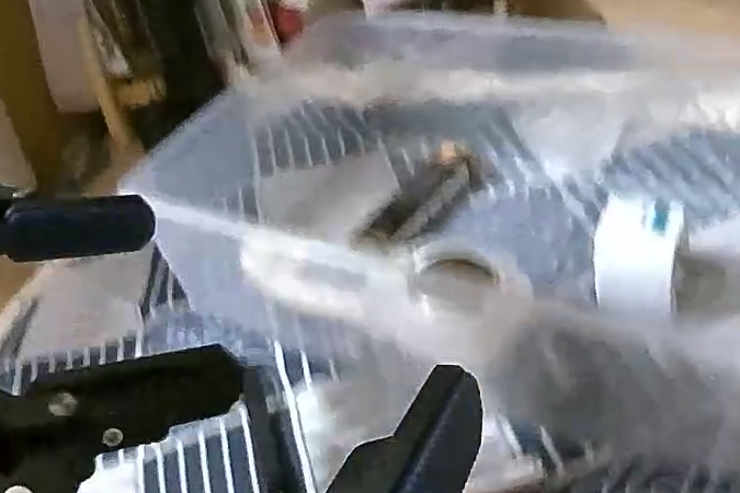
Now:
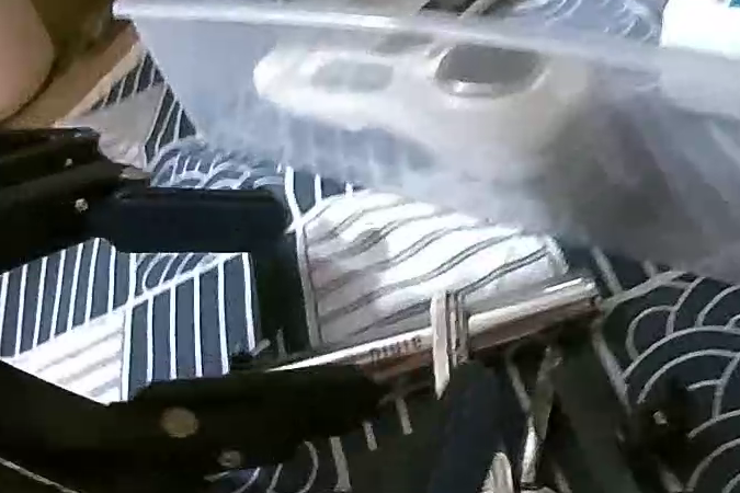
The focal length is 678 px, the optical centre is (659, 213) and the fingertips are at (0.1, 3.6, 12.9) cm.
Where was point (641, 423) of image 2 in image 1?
out of view
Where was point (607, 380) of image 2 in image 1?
out of view
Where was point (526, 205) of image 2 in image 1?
[485, 393]
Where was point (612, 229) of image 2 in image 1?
[556, 416]
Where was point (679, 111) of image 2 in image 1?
[610, 314]
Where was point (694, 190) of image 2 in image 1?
[623, 382]
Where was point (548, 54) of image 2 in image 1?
[502, 271]
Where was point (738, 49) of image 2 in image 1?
[658, 265]
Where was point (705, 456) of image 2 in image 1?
out of view
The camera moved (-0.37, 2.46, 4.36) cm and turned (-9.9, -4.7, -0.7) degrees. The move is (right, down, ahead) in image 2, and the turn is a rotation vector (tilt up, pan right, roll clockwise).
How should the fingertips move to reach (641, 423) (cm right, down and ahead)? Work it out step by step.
Same point in image 1: out of view, so can't triangulate
Depth by eye ≈ 13.8 cm
Right of the camera = (x - centre x) * depth / focal length = (641 - 659) * 13.8 / 678 = -0.4 cm
Down from the camera = (y - centre y) * depth / focal length = (423 - 213) * 13.8 / 678 = 4.3 cm
Offset = (right, down, depth) - fingertips = (-0.4, 4.3, 13.8) - (0.1, 3.6, 12.9) = (-0.5, 0.7, 0.9) cm
Would closing now pinch that exact spot? maybe
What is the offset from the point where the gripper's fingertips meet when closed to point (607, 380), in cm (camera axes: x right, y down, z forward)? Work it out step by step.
Same point in image 1: out of view, so can't triangulate
Depth by eye ≈ 15.8 cm
Right of the camera = (x - centre x) * depth / focal length = (607 - 659) * 15.8 / 678 = -1.2 cm
Down from the camera = (y - centre y) * depth / focal length = (380 - 213) * 15.8 / 678 = 3.9 cm
Offset = (right, down, depth) - fingertips = (-1.2, 3.9, 15.8) - (0.1, 3.6, 12.9) = (-1.3, 0.3, 2.9) cm
Would closing now pinch that exact spot? no
